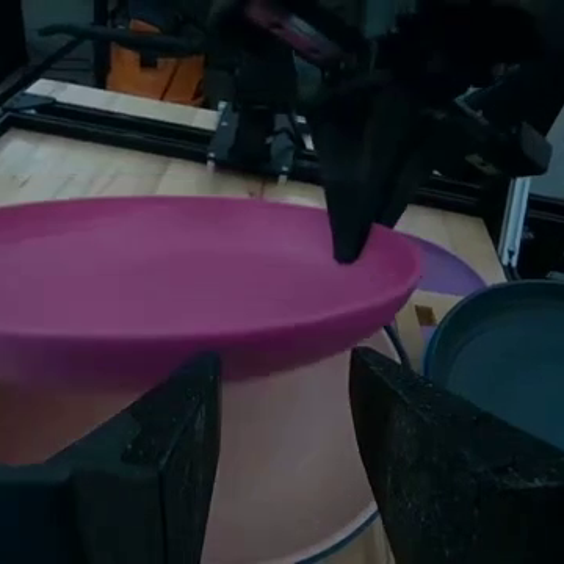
Q1. The gripper needs to line up with the round dark grey plate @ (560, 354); what side-to-side move does that take?
A1. Roughly 0.153 m to the right.

Q2. If we only count the gripper's forward direction, how far is the round dark grey plate from the fingertips?
A2. 0.139 m forward.

